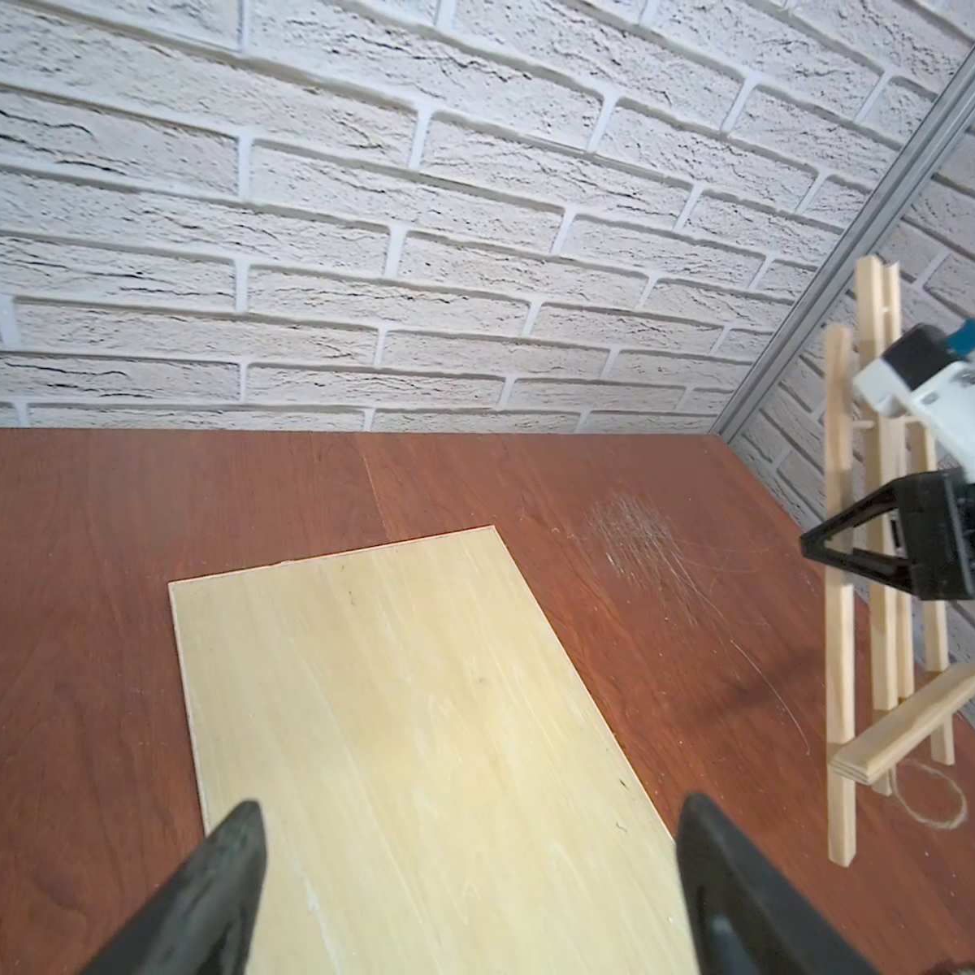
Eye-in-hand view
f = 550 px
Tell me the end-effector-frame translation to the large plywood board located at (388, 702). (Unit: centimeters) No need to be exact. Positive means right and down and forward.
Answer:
-7, 23, 24
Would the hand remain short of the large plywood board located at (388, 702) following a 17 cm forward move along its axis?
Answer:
yes
